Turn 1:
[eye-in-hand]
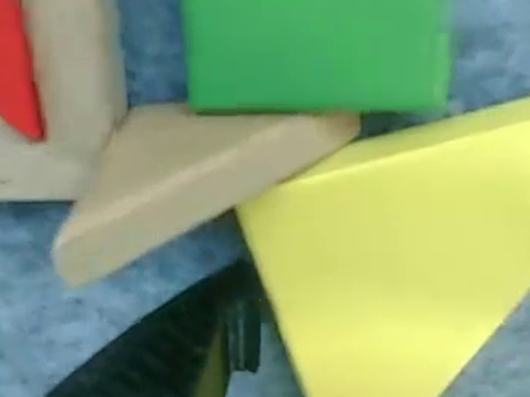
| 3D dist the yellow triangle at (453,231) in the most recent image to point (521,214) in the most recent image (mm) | 10 |
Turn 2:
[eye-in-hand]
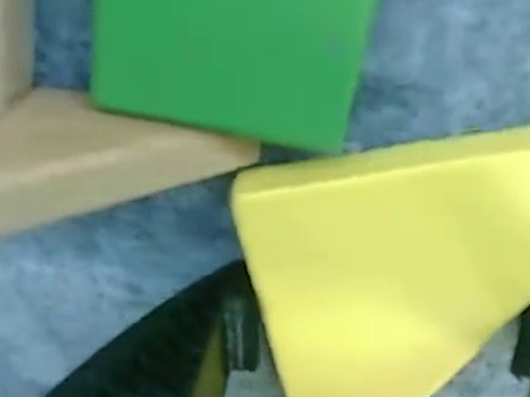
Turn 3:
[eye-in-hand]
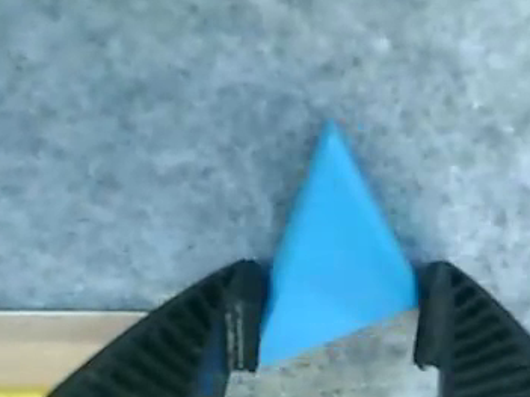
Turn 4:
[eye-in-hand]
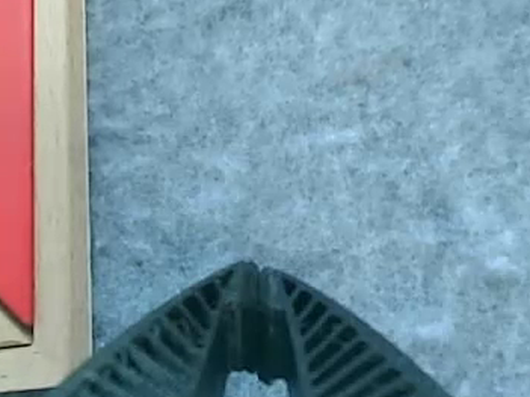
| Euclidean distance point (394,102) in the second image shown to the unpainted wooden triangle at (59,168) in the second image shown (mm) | 48 |
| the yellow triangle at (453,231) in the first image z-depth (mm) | 97 |
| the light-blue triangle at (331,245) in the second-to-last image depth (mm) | 110 |
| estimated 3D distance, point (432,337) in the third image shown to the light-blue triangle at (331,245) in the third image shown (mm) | 21 |
